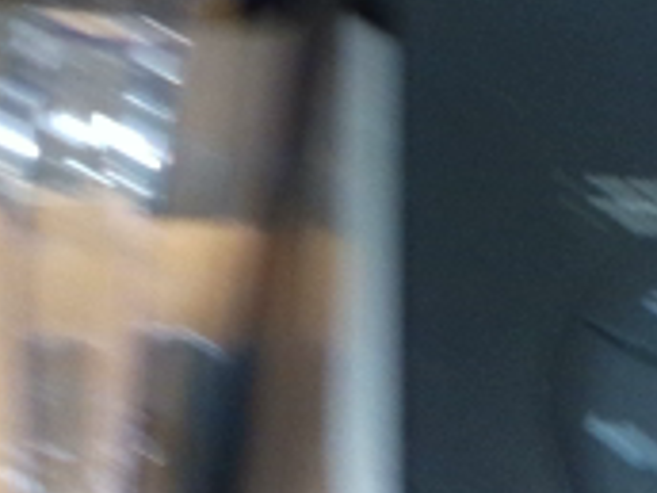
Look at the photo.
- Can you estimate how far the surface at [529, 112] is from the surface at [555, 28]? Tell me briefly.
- The distance of the surface at [555, 28] from the surface at [529, 112] is about 2.5 cm.
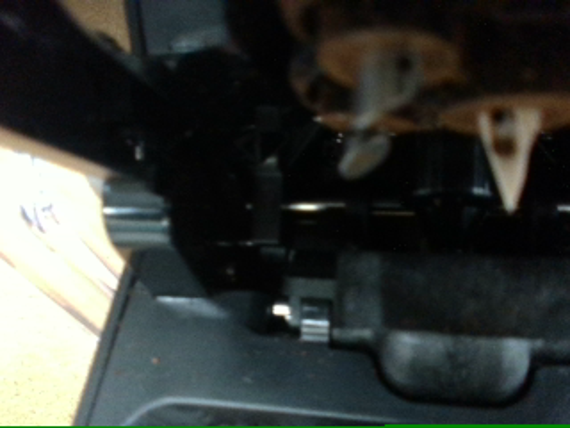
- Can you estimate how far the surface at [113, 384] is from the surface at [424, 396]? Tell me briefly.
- The distance of the surface at [424, 396] from the surface at [113, 384] is about 5.0 cm.
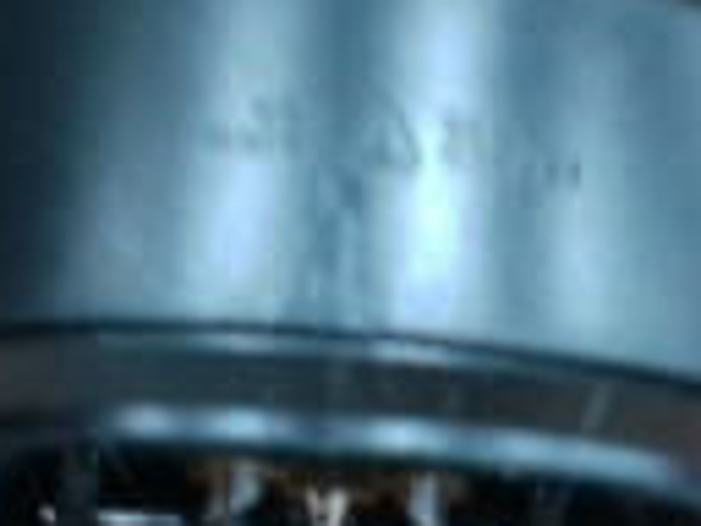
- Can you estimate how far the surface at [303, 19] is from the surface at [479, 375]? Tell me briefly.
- The distance of the surface at [479, 375] from the surface at [303, 19] is about 3.2 cm.
